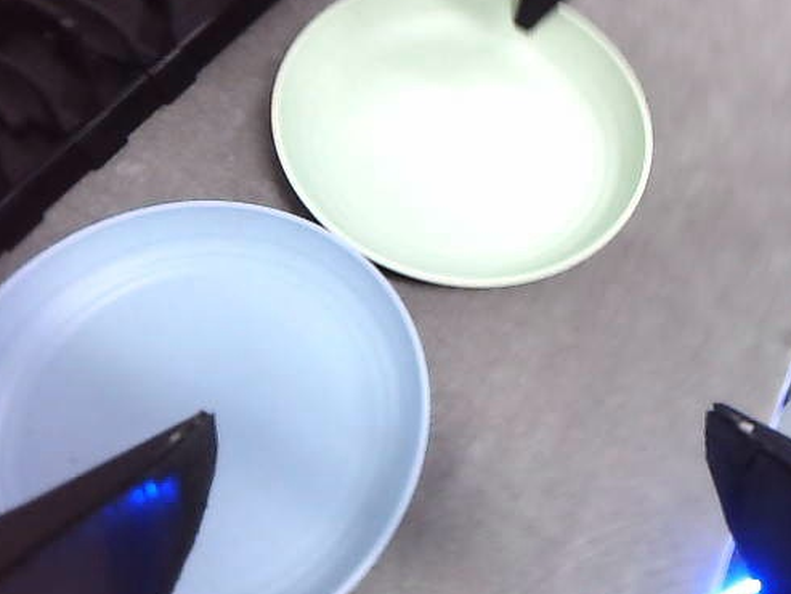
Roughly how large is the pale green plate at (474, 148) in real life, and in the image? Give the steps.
True size ≈ 20.5 cm
Edges: (287, 56), (634, 206)
Size in pixels = √((634 − 287)² + (206 − 56)²) = 378 px
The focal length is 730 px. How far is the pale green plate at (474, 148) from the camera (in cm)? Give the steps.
Depth = focal length × true size ÷ size in pixels = 730 × 20.5 ÷ 378 = 39.6 cm
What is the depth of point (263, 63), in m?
0.427
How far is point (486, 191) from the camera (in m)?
0.394
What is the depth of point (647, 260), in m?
0.384
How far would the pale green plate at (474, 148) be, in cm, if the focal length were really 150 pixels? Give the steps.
Depth = focal length × true size ÷ size in pixels = 150 × 20.5 ÷ 378 = 8.1 cm
